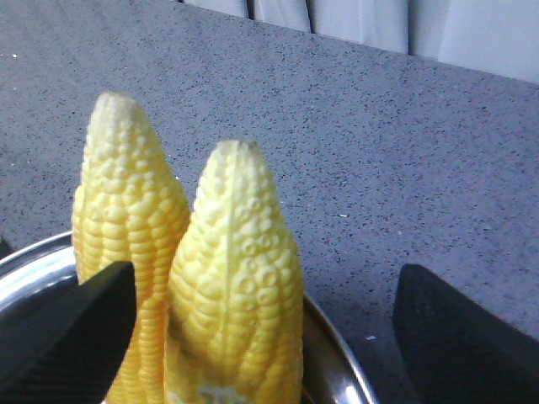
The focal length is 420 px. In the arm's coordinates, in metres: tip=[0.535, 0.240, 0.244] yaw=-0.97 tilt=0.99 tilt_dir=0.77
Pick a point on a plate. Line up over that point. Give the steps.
Plate: pixel (38, 273)
Going straight down, the gripper lands at: (269, 293)
Error right in the image: about -0.130 m
Error up in the image: about 0.040 m
Image right, in the arm's axes = (cos(yaw), sin(yaw)) = (cos(-0.97), sin(-0.97)) = (0.565, -0.825)
Image up, in the arm's axes = (-sin(yaw), cos(yaw)) = (0.825, 0.565)
Move = error right * image right + error up * image up = -0.130 * (0.565, -0.825) + 0.040 * (0.825, 0.565) = (-0.040, 0.130) m
New position = tip + move = (0.535, 0.240) + (-0.040, 0.130) = (0.495, 0.370) m
Length of the move = sqrt((-0.040)^2 + 0.130^2) = 0.136 m
Already lined up (within 0.02 m)? 0.136 >= 0.02, so no
